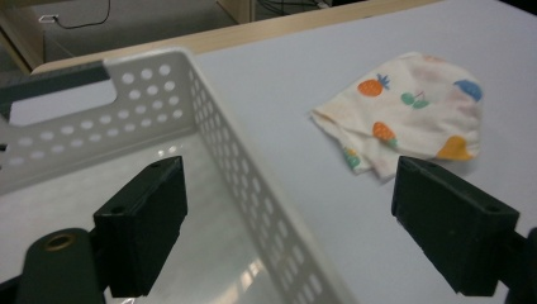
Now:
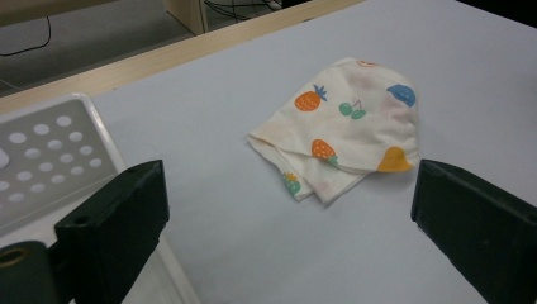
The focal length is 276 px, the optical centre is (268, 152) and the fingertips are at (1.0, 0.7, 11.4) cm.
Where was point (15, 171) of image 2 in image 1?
[118, 108]
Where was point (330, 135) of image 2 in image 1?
[391, 120]
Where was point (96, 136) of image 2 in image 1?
[187, 88]
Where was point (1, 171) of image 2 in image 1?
[108, 106]
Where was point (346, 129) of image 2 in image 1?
[407, 117]
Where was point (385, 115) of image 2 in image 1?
[450, 107]
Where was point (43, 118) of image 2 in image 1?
[150, 64]
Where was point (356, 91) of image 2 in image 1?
[420, 83]
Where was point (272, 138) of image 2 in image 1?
[335, 116]
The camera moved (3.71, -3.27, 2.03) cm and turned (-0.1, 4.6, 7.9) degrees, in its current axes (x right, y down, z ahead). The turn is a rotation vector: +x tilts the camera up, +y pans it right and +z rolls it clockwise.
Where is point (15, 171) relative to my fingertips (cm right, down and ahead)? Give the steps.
Match in image 1: (118, 108)
Lens distortion: small
Corrected for the turn = (118, 108) rotated by (0.1, -4.6, -7.9) degrees = (83, 129)
Shift in x = 83 − 15 = 68 px
Pixels from centre = 83 − 268 = -185 px
Depth = (focal length × move right − pixels from centre × move ahead) ÷ shift = (276 × 3.71 − (-185) × 2.03) ÷ 68 = (1023.96 − (-375.55)) ÷ 68 = 1399.51 ÷ 68 = 20.6 cm
Right of the camera ≈ -19.1 cm
Down from the camera ≈ 1.5 cm
Offset = (right, down, depth) − fingertips = (-19.1, 1.5, 20.6) − (1.0, 0.7, 11.4) = (-20.1, 0.8, 9.2) cm
Between the fingers? no
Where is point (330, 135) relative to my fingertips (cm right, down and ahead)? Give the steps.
Match in image 1: (391, 120)
Lens distortion: small
Corrected for the turn = (391, 120) rotated by (0.1, -4.6, -7.9) degrees = (360, 106)
Shift in x = 360 − 330 = 30 px
Pixels from centre = 360 − 268 = 92 px
Depth = (focal length × move right − pixels from centre × move ahead) ÷ shift = (276 × 3.71 − 92 × 2.03) ÷ 30 = (1023.96 − 186.76) ÷ 30 = 837.2 ÷ 30 = 27.9 cm
Right of the camera = (x − centre x) × depth ÷ focal length = (330 − 268) × 27.9 ÷ 276 = 6.3 cm
Down from the camera = (y − centre y) × depth ÷ focal length = (135 − 152) × 27.9 ÷ 276 = -1.7 cm
Offset = (right, down, depth) − fingertips = (6.3, -1.7, 27.9) − (1.0, 0.7, 11.4) = (5.3, -2.4, 16.5) cm
Between the fingers? no
